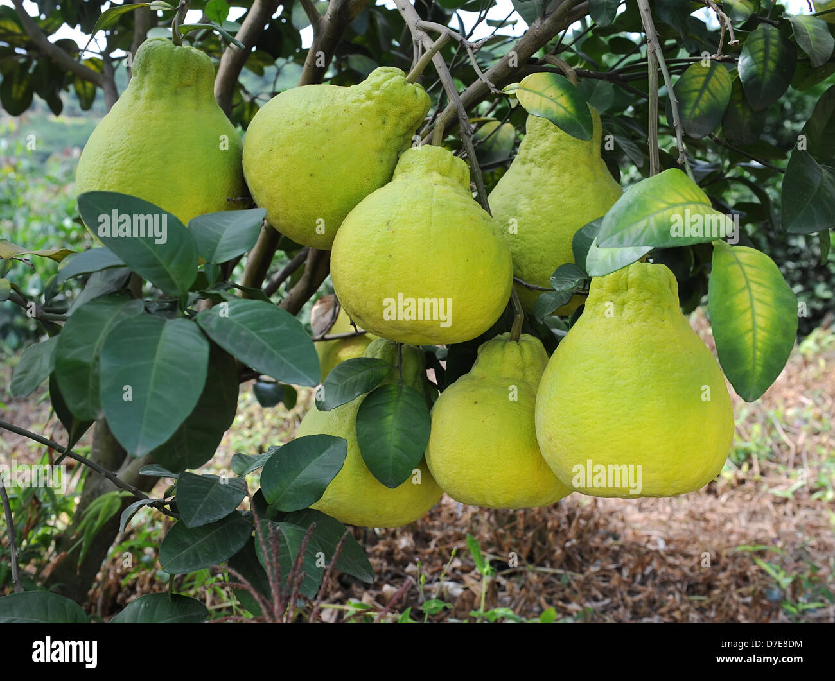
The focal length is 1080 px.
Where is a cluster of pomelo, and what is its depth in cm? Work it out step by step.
Position in the image: (442, 285)
Endpoints: (137, 64), (713, 475)
Apparent span = √((713 - 137)² + (475 - 64)²) = 708 px
True span ≈ 65.5 cm
Distance = focal length × true span / apparent span = 1080 × 65.5 / 708 = 99.9 cm
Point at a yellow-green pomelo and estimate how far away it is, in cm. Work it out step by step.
Position in the image: (633, 394)
Endpoints: (629, 266), (638, 495)
Apparent span = √((638 - 629)² + (495 - 266)²) = 229 px
True span ≈ 20.0 cm
Distance = focal length × true span / apparent span = 1080 × 20.0 / 229 = 94.3 cm
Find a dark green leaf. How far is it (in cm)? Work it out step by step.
Position in the image: (151, 378)
Endpoints: (131, 453), (167, 319)
Apparent span = √((167 - 131)² + (453 - 319)²) = 139 px
True span ≈ 9.8 cm
Distance = focal length × true span / apparent span = 1080 × 9.8 / 139 = 76.1 cm
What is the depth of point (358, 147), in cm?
100.3
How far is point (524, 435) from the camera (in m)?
1.03
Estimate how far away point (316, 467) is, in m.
1.02
